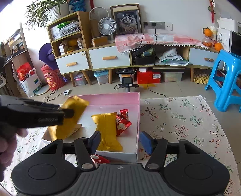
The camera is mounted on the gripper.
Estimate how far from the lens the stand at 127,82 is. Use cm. about 89.7 centimeters
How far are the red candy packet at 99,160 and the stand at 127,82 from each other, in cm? about 76.6 centimeters
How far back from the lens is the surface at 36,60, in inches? about 49.0 inches
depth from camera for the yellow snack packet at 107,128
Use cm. about 25.1 centimeters
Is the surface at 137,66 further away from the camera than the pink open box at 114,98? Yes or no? yes
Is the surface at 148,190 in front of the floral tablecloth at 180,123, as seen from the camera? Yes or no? yes
